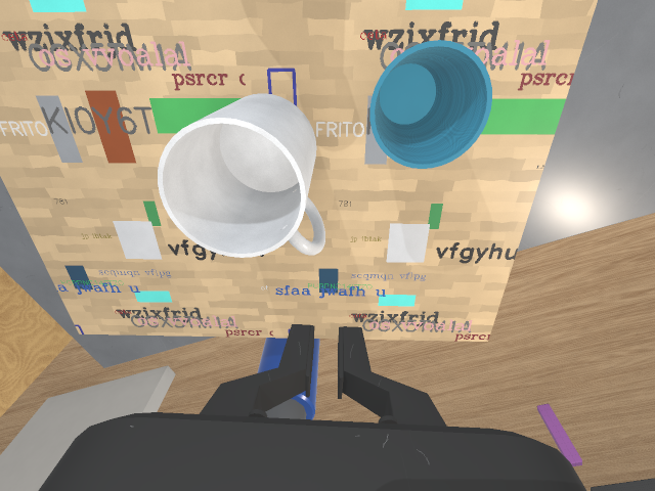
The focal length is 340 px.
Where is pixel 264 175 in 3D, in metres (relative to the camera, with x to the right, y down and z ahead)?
(-0.058, -0.064, 0.311)

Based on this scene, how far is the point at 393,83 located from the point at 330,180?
0.096 meters

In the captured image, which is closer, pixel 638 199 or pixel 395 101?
pixel 395 101

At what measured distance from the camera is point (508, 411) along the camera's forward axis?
1.665 metres

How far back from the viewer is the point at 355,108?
0.284 m

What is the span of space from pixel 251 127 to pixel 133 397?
1.663 meters

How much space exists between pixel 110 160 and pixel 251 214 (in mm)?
152

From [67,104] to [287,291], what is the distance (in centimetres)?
26.2

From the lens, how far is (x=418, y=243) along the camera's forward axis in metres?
0.347

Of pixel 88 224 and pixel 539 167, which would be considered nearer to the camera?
pixel 539 167

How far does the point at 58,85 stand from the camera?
0.281 m

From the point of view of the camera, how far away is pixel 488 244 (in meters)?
0.345

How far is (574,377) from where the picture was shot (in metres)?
1.532

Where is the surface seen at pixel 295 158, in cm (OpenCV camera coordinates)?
(-1.8, -5.0, 19.4)

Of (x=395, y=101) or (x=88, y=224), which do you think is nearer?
(x=395, y=101)

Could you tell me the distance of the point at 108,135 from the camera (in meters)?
0.300

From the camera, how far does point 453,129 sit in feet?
0.776
